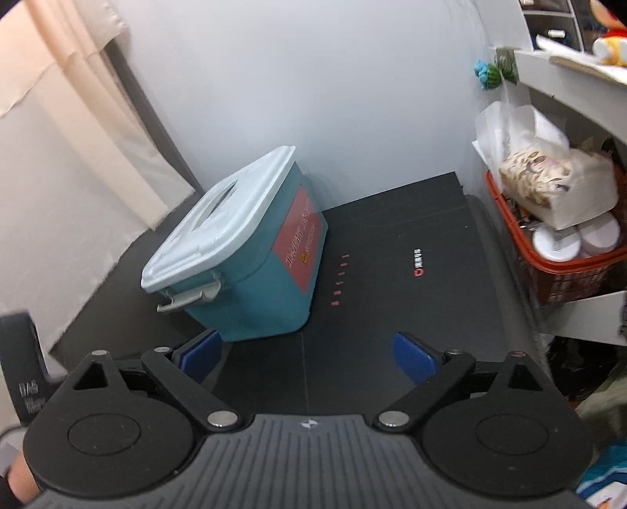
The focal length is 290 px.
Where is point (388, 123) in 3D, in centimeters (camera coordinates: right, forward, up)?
(13.0, 42.7, 23.4)

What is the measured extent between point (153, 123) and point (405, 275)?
1.876ft

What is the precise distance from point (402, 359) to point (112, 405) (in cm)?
10.9

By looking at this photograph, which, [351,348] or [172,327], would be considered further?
[172,327]

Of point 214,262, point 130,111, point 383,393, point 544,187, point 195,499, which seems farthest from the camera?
point 130,111

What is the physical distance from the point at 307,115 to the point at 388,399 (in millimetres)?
444

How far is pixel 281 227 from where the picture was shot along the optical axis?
0.346m

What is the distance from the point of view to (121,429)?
44mm

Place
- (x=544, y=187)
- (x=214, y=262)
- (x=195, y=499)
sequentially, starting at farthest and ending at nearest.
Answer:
1. (x=214, y=262)
2. (x=544, y=187)
3. (x=195, y=499)

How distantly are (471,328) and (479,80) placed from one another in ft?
1.213

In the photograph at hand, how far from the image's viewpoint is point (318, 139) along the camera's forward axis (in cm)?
48.1

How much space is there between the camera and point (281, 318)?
0.342 meters

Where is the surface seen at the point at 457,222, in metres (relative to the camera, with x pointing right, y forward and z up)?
(0.203, 0.361, 0.059)

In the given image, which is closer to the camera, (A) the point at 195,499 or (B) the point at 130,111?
(A) the point at 195,499

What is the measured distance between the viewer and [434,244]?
0.356 metres

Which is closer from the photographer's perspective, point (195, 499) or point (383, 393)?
point (195, 499)

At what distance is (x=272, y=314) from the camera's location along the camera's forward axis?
13.32 inches

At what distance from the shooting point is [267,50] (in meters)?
0.384

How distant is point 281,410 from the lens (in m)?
0.283

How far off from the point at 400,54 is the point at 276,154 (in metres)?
0.254

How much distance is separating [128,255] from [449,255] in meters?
0.441

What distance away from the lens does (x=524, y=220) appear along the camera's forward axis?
9.82 inches

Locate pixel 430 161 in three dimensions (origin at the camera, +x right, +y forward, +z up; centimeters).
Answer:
(20.7, 45.0, 17.9)
